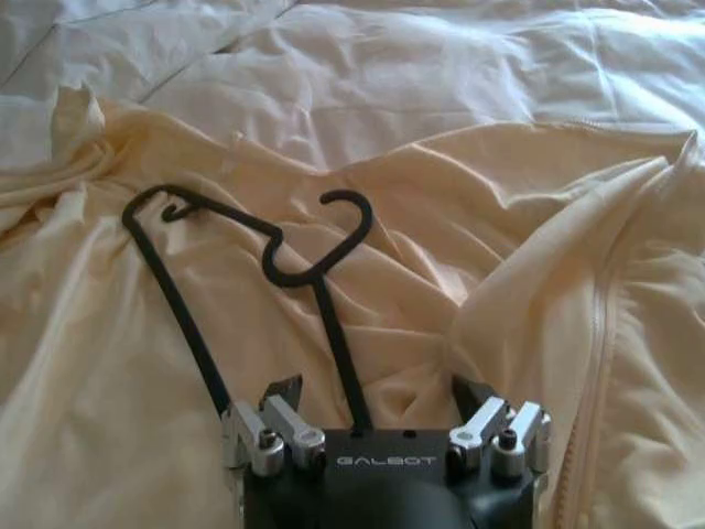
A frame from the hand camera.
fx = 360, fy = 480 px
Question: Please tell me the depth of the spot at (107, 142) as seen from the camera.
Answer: about 396 millimetres

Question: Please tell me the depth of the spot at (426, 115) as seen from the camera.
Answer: about 442 millimetres

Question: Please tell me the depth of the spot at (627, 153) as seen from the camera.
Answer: about 346 millimetres

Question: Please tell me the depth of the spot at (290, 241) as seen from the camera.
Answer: about 313 millimetres

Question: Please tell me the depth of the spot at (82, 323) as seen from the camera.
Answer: about 281 millimetres

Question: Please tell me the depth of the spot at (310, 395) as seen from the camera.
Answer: about 230 millimetres

